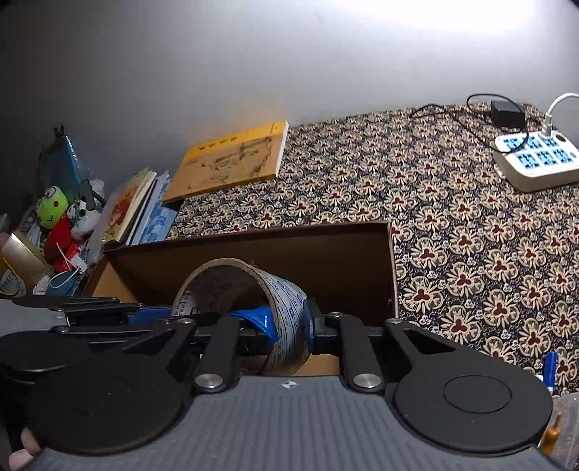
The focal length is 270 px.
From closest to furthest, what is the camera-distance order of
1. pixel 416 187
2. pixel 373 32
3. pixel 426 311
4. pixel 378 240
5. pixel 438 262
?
pixel 378 240 < pixel 426 311 < pixel 438 262 < pixel 416 187 < pixel 373 32

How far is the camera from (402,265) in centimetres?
27.2

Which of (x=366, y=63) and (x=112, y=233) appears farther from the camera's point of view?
(x=112, y=233)

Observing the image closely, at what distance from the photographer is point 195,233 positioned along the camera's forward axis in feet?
1.349

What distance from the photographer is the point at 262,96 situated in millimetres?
490

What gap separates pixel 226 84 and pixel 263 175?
230 mm

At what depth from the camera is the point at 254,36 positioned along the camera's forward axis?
0.391 metres

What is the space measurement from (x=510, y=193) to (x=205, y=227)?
455 mm

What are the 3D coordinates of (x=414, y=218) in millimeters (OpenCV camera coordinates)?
(151, -22, 303)

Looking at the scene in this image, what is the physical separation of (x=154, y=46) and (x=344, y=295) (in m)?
0.571

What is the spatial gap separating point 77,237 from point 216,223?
1.466 ft

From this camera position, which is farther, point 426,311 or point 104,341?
point 426,311

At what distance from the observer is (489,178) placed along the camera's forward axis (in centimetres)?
29.6

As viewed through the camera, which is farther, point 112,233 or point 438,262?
point 112,233

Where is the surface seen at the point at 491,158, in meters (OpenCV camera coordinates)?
(0.307, -0.119, 0.315)

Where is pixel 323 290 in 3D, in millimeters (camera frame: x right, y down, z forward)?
(31, 51, 252)

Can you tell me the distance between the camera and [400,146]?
394 millimetres

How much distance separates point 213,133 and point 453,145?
1.614 feet

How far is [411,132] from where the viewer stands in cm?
40.5

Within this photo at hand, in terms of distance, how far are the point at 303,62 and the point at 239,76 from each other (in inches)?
5.04

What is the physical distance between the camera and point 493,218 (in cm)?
26.0

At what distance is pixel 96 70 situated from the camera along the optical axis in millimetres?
421

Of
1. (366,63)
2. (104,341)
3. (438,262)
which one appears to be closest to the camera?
(104,341)
